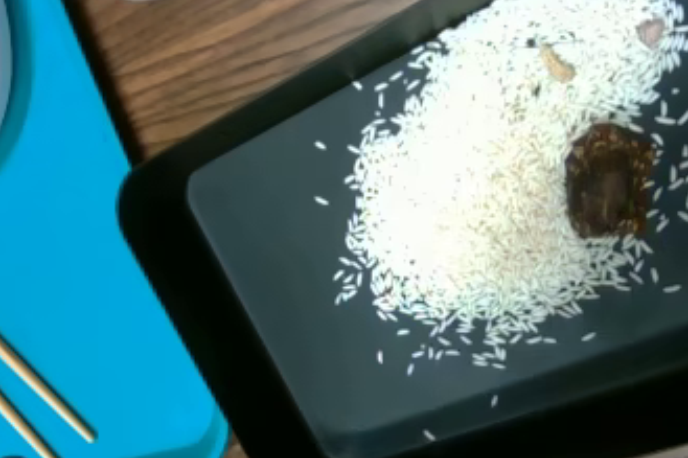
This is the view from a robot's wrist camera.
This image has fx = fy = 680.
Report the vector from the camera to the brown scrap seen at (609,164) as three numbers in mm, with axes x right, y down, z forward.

[95, -32, 258]

